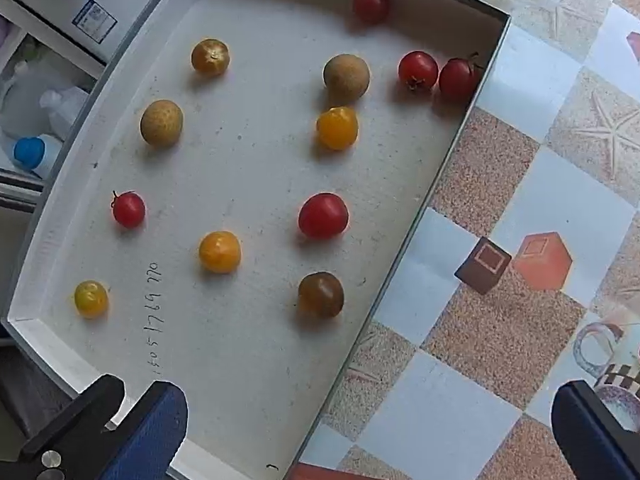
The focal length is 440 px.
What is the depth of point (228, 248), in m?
0.212
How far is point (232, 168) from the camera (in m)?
0.230
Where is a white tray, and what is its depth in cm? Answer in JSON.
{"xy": [258, 374], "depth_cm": 22.0}
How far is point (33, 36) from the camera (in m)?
0.611
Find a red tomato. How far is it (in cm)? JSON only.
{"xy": [325, 214], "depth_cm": 20.6}
